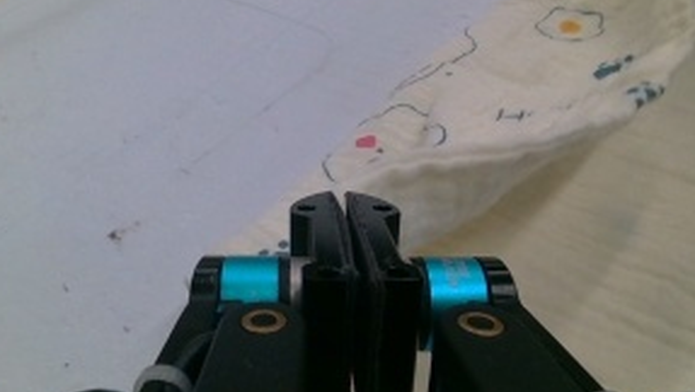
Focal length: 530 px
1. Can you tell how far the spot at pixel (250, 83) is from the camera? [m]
0.268 metres
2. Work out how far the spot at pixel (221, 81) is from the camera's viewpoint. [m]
0.270 metres
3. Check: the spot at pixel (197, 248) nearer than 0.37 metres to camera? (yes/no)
yes
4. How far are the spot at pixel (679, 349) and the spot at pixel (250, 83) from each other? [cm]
20.8 centimetres
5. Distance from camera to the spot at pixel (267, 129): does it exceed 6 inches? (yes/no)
yes
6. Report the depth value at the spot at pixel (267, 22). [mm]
311 millimetres
